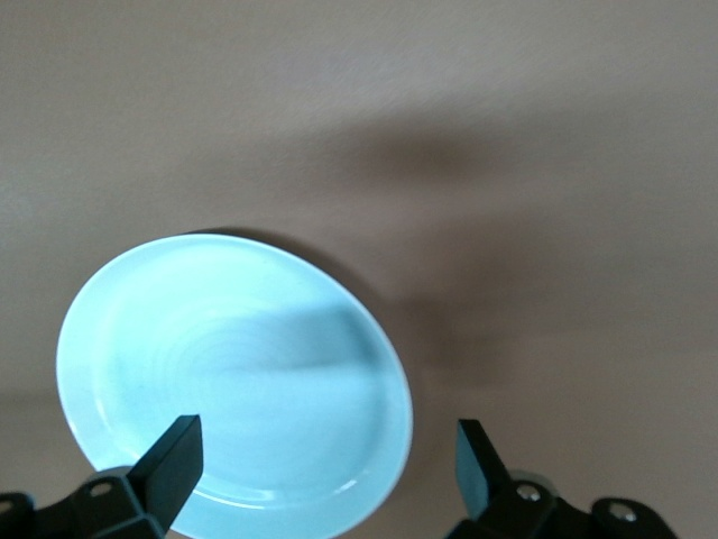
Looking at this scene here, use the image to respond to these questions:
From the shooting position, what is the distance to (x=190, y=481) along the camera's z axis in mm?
140

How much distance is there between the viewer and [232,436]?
0.794 ft

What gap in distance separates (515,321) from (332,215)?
100 millimetres

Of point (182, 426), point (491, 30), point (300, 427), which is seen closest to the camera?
point (182, 426)

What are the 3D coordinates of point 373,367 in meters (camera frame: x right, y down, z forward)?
(0.006, 0.048, 0.215)

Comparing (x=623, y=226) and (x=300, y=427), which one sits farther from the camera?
(x=300, y=427)

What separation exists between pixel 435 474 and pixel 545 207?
15.4 centimetres

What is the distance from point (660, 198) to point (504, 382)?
0.355 ft

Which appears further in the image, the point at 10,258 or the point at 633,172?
the point at 10,258

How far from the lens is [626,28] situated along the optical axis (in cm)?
16.6

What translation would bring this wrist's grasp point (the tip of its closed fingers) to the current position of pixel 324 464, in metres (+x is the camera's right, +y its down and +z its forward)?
(-0.010, 0.047, 0.075)

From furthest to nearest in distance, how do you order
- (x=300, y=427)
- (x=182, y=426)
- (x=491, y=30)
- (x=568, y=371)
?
(x=300, y=427) > (x=568, y=371) > (x=491, y=30) > (x=182, y=426)

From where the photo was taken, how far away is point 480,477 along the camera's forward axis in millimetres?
118

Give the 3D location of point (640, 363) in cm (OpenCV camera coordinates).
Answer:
(13.3, 4.4, 20.5)

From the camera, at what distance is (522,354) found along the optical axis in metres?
0.211

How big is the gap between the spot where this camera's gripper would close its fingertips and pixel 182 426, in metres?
0.054

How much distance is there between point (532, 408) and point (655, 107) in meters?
0.146

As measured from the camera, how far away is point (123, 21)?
0.612 ft

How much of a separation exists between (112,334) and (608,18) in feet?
0.883

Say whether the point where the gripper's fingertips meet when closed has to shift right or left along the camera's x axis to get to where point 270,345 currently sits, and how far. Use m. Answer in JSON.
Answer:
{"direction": "left", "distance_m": 0.036}

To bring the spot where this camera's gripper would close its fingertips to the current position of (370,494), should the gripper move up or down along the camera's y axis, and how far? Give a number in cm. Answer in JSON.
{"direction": "down", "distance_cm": 5.9}

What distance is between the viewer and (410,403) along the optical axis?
215 millimetres

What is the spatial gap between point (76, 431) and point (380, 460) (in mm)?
170

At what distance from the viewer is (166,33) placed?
0.610 ft

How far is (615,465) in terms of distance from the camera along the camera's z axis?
22.4 cm

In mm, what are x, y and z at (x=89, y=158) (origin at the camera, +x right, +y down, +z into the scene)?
(-131, -54, 207)

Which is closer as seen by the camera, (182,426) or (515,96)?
(182,426)
